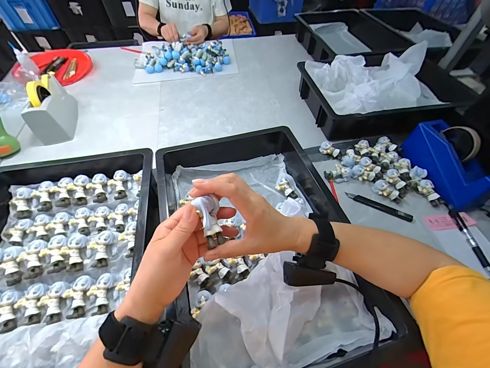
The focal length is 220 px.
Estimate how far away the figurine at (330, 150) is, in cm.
58.2
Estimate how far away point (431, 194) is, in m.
0.460
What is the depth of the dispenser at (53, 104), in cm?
64.7
